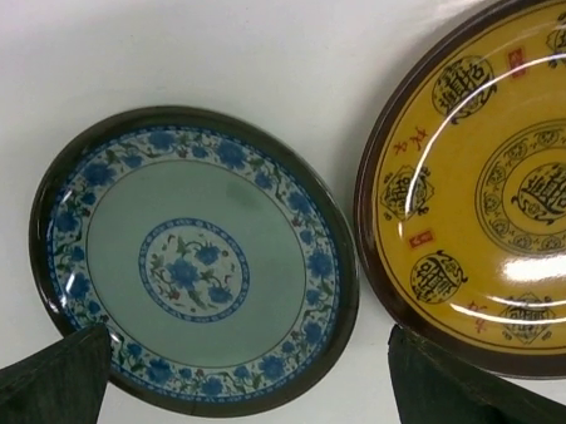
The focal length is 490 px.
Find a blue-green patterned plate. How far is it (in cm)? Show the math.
Pixel: (183, 232)
Edges: (73, 142), (320, 377)
Size in pixels = √((320 − 73)² + (377 − 142)²) = 341 px
True size ≈ 14.8 cm
Distance from the camera = focal length × true size / size in pixels = 490 × 14.8 / 341 = 21.3 cm
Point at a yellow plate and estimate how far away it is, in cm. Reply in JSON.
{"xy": [512, 191], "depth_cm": 19.3}
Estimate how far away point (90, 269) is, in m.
0.23
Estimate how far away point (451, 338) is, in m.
0.21
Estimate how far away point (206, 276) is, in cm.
23.0
